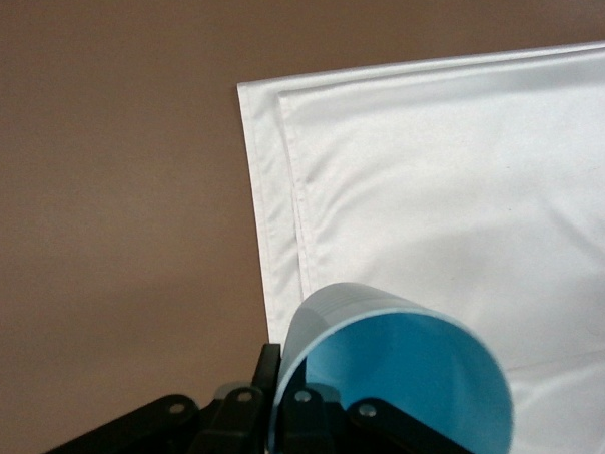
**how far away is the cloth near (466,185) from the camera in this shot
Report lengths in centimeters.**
43.4 cm

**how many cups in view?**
Just one.

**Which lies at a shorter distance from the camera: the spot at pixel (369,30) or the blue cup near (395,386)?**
The blue cup near (395,386)

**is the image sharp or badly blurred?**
Reasonably sharp, slightly grainy.

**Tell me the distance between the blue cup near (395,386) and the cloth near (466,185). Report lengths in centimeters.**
31.0 cm

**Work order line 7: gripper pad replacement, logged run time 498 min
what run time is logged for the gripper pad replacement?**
The logged run time is 498 min.

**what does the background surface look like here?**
It's a plain, smooth brown surface.

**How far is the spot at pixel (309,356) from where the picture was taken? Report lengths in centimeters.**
19.8 cm

